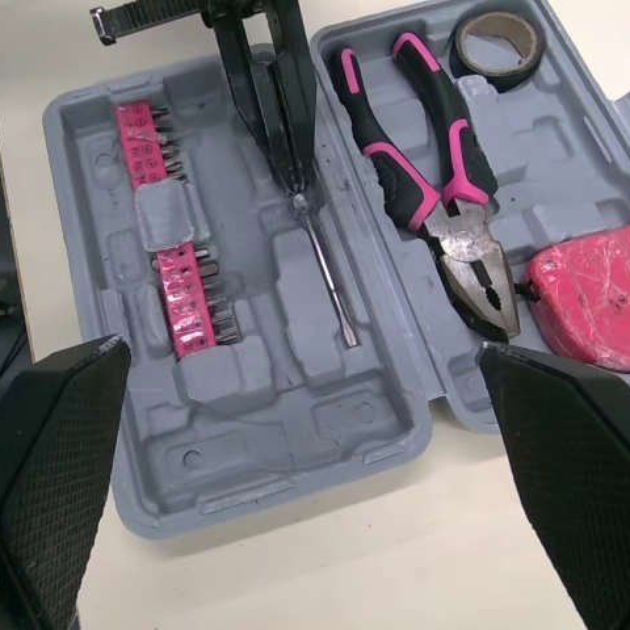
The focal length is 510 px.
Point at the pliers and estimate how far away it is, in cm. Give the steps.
Location: (449, 219)
Endpoints: (386, 211), (489, 166)
Size in pixels = √((489 - 386)² + (211 - 166)²) = 112 px
Real size ≈ 5.1 cm
Depth = focal length × real size / size in pixels = 510 × 5.1 / 112 = 23.2 cm
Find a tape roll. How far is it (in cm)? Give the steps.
Location: (502, 25)
Endpoints: (456, 35), (538, 62)
Size in pixels = √((538 - 456)² + (62 - 35)²) = 86 px
Real size ≈ 4.1 cm
Depth = focal length × real size / size in pixels = 510 × 4.1 / 86 = 24.3 cm
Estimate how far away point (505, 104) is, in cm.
24.4
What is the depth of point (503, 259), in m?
0.21
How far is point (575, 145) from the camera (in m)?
0.23
